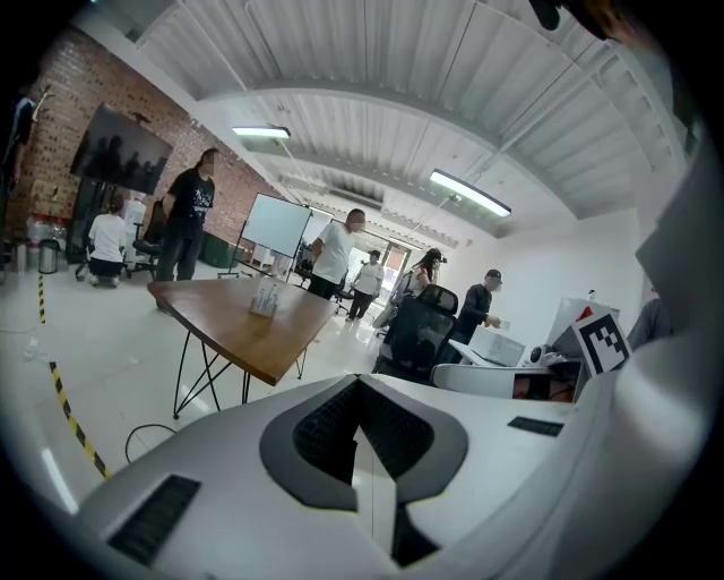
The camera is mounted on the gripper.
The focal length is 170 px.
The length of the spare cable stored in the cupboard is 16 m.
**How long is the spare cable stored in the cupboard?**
16 m

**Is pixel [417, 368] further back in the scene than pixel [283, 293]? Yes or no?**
Yes

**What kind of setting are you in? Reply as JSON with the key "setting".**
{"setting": "indoor office or workshop"}

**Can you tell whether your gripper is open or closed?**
No, it isn't clear from this view whether my gripper is open or closed.

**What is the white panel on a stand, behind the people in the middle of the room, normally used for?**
It is a whiteboard, normally used for writing or drawing with markers.

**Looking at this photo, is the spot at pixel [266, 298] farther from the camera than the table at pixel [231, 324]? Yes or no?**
Yes

